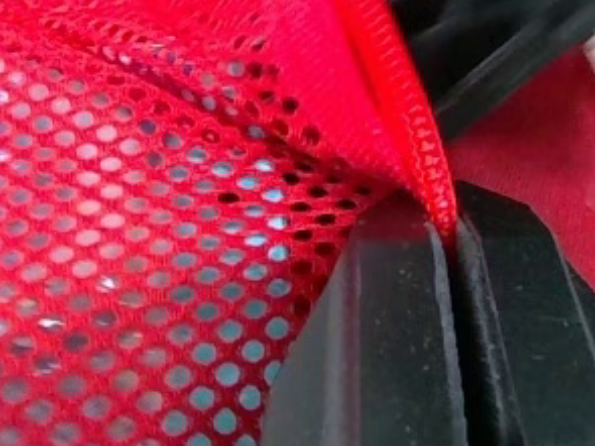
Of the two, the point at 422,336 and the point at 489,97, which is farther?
the point at 489,97

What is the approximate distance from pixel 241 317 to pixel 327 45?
34 millimetres

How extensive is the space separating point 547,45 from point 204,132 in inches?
1.84

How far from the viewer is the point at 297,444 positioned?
6.1 centimetres

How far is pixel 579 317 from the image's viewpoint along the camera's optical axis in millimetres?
66

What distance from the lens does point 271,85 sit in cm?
10.7

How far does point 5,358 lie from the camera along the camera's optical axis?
3.86 inches

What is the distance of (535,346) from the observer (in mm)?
64

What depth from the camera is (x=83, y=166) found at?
0.108 meters

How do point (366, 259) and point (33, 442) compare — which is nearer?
point (366, 259)

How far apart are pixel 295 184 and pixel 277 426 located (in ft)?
0.155

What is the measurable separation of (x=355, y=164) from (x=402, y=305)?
0.034 metres

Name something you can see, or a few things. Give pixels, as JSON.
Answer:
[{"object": "mesh pocket", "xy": [412, 180]}]

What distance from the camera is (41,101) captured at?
11.3 cm

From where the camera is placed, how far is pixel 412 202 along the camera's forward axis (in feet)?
0.268

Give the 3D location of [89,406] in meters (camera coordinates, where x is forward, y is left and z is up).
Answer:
(0.095, 0.023, -0.021)

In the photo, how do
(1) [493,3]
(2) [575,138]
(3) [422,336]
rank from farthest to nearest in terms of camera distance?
1. (2) [575,138]
2. (1) [493,3]
3. (3) [422,336]

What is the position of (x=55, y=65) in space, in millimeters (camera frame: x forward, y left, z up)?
(115, 34, 23)
